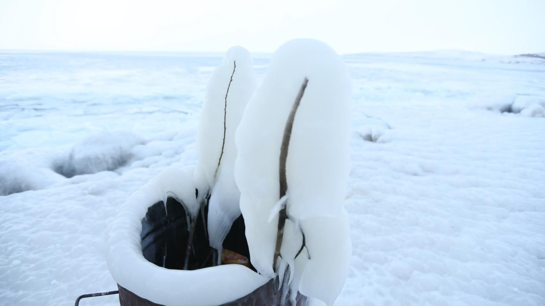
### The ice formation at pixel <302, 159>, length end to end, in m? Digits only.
0.524

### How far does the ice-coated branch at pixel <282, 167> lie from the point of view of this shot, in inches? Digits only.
30.2

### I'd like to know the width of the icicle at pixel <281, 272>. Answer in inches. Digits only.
0.7

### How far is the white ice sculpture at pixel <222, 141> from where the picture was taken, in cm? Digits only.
114.6

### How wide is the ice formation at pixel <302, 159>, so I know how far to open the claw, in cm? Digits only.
23.6

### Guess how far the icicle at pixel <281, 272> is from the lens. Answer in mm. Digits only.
849

